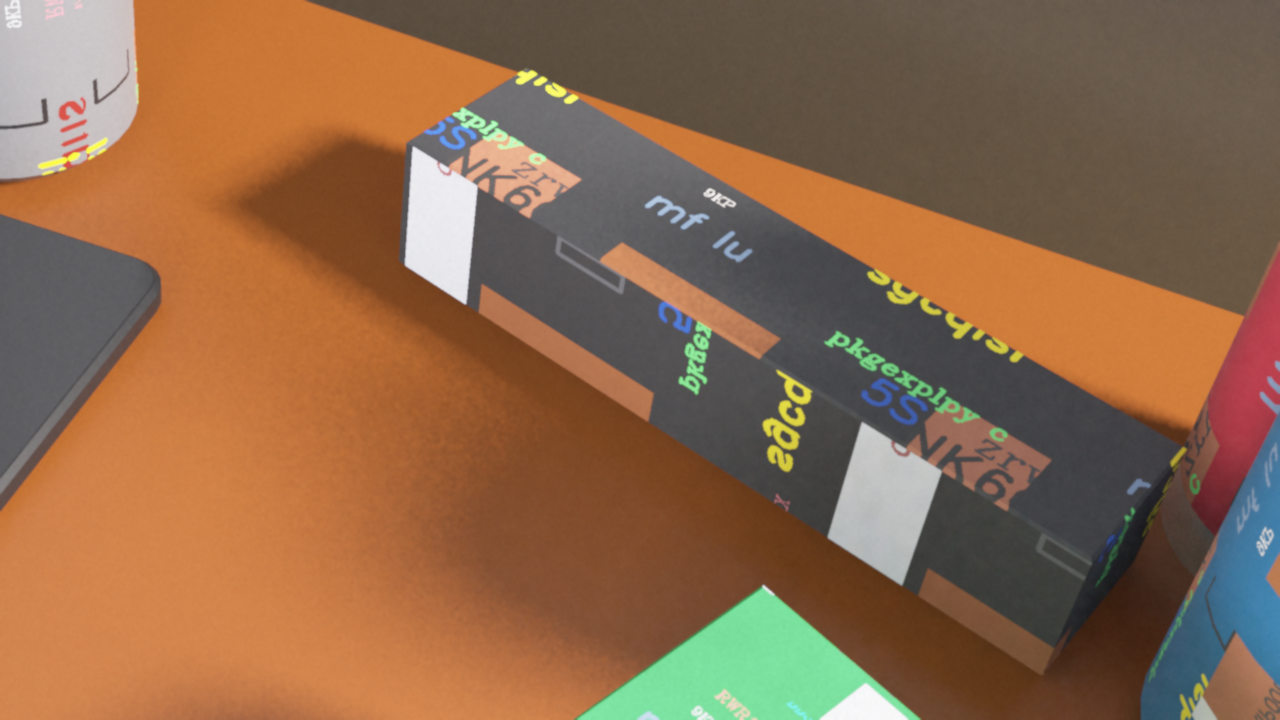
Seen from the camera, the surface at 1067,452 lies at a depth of 0.44 m.
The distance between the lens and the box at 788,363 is 0.45 m.
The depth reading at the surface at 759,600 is 0.34 m.
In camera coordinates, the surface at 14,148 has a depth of 0.50 m.
